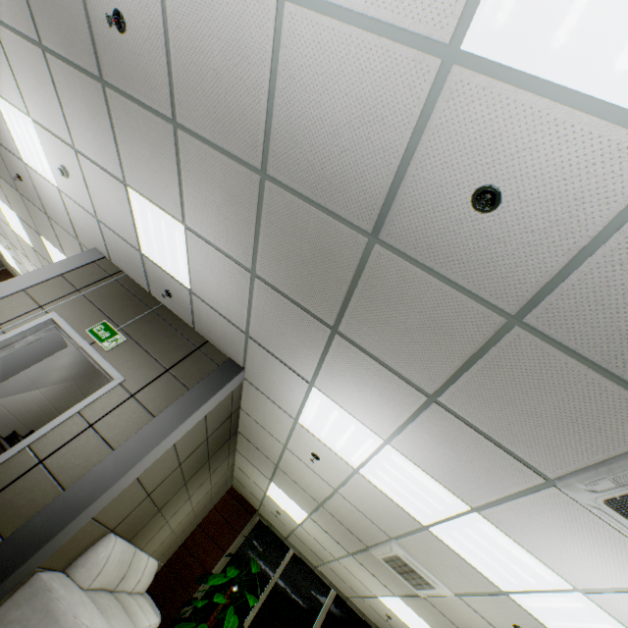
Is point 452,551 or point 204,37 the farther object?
point 452,551

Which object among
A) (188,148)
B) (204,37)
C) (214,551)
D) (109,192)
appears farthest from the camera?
(214,551)

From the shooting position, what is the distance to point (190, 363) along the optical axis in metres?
4.31

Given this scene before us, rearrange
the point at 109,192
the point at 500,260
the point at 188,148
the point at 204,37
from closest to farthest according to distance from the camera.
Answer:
the point at 500,260 < the point at 204,37 < the point at 188,148 < the point at 109,192

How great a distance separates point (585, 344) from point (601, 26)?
142 centimetres

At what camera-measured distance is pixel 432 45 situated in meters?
1.45

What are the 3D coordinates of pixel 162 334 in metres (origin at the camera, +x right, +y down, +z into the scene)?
(-2.18, 0.29, 4.52)

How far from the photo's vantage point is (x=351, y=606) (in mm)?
7746

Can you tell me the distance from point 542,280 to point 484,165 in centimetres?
68

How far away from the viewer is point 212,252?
3354 mm

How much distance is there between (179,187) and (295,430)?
3384mm

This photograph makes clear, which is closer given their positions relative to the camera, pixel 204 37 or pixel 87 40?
pixel 204 37

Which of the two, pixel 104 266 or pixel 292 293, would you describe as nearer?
pixel 292 293

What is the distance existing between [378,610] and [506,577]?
17.0 ft

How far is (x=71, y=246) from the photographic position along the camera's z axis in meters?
6.06

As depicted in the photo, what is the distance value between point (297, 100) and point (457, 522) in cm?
412

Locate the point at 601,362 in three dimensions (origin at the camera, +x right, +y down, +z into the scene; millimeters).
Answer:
(1571, 266, 1719)

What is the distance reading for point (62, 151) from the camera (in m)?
4.16

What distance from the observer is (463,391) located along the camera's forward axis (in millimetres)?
2367

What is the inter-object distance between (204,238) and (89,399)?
235 centimetres

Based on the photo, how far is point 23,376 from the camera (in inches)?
210

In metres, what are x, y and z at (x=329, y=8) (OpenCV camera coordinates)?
(0.08, -1.56, 1.61)

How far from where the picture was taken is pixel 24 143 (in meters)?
4.77
